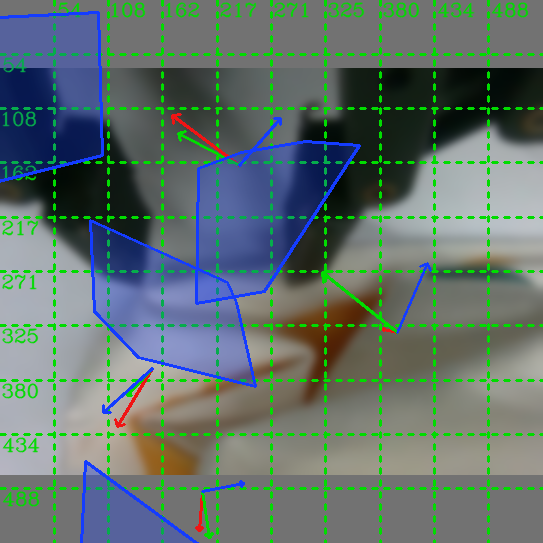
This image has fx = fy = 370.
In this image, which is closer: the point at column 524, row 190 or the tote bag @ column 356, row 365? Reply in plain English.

Between the tote bag @ column 356, row 365 and the point at column 524, row 190, the nearer to the camera turns out to be the tote bag @ column 356, row 365.

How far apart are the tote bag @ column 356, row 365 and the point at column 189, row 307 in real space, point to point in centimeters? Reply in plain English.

As the crow flies, the tote bag @ column 356, row 365 to the point at column 189, row 307 is 4.8 cm.

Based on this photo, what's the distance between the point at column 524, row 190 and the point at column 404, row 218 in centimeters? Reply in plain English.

From the point at column 524, row 190 to the point at column 404, row 218 it is 3.8 cm.

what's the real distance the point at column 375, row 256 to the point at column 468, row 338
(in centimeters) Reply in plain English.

The segment joining the point at column 375, row 256 and the point at column 468, row 338 has a length of 4.7 cm.

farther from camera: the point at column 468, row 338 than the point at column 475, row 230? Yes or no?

No.

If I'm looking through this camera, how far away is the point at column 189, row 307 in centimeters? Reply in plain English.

The distance from the camera to the point at column 189, row 307 is 10.6 cm.

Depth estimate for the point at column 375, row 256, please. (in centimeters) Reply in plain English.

The point at column 375, row 256 appears at a camera distance of 12.1 cm.

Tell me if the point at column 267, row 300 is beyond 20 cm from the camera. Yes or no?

No.

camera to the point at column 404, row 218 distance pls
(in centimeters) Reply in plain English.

From the lens, the point at column 404, row 218 is about 12.6 cm away.

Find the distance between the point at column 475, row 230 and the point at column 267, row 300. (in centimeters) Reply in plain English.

The segment joining the point at column 475, row 230 and the point at column 267, row 300 has a length of 7.6 cm.

